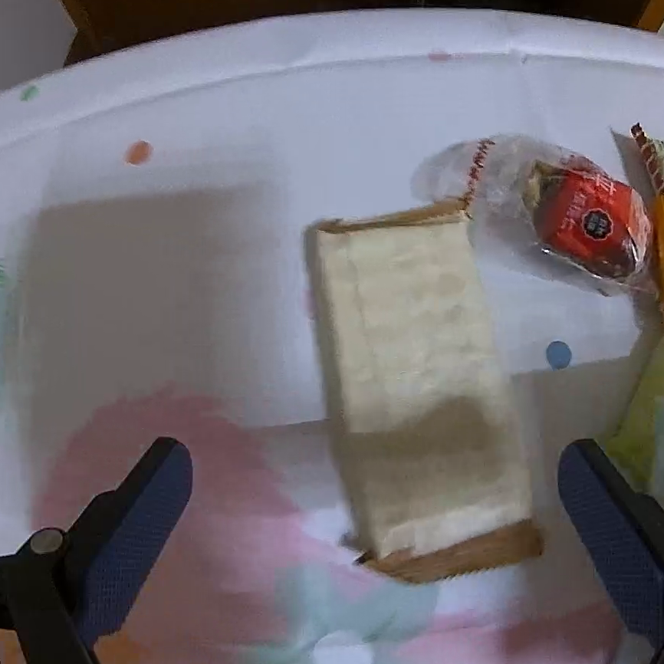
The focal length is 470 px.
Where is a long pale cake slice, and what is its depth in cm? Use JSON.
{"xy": [418, 376], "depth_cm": 15.8}
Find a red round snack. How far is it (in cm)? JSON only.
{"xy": [590, 231], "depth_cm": 15.6}
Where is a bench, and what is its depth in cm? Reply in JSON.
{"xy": [189, 271], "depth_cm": 16.9}
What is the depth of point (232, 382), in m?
0.16
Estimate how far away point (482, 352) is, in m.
0.16
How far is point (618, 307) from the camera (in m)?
0.16
